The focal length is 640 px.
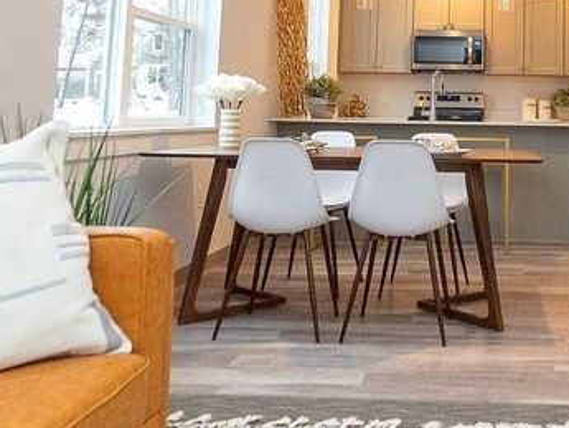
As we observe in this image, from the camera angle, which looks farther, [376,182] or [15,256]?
[376,182]

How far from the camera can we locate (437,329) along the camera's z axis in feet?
9.49

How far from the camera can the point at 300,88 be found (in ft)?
18.9

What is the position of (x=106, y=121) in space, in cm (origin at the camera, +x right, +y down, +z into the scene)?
(-89, -47, 325)

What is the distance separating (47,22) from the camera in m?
2.58

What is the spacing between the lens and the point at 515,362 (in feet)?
7.99

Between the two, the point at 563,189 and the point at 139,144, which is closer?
the point at 139,144

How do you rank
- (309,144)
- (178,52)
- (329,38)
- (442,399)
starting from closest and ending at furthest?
(442,399)
(309,144)
(178,52)
(329,38)

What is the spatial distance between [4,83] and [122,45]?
1.00m

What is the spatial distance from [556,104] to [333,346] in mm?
5651

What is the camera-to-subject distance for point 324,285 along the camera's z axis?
147 inches

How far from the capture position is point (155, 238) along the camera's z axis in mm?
1328

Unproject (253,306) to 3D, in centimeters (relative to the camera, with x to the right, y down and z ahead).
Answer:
(-15, 45, 318)

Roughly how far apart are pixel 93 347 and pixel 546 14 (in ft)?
23.6

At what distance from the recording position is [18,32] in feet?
7.99

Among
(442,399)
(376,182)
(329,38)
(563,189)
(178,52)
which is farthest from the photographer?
(329,38)

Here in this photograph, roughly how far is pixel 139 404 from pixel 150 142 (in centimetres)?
237

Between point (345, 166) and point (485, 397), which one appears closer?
point (485, 397)

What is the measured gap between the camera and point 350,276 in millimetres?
3907

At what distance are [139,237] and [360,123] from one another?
400 centimetres

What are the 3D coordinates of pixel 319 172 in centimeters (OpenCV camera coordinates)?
(22, -25, 393)

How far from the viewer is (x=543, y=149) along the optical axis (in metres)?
4.97

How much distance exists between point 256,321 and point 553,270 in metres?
2.15
